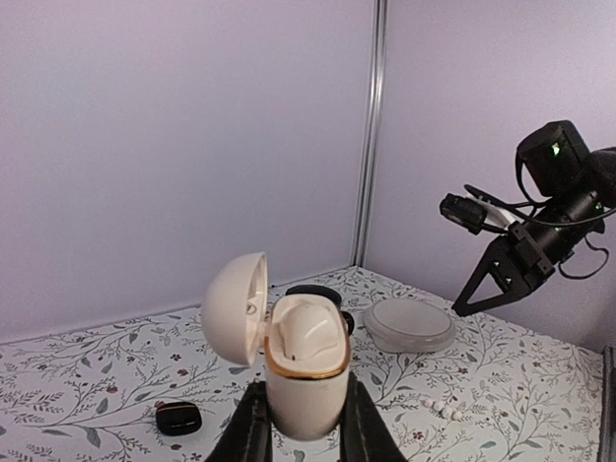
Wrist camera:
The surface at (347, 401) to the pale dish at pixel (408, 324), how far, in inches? About 21.4 in, straight-line.
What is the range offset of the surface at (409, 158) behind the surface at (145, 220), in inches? The surface at (409, 158) is farther by 12.1 in.
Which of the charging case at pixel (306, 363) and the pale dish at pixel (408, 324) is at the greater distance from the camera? It's the pale dish.
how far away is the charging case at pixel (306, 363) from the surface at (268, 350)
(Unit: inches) Straight line: 0.4 in.
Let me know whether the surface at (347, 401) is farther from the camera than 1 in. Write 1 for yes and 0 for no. 1
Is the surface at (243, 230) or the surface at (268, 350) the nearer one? the surface at (268, 350)
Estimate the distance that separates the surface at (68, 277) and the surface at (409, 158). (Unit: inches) It comes to 32.8 in.
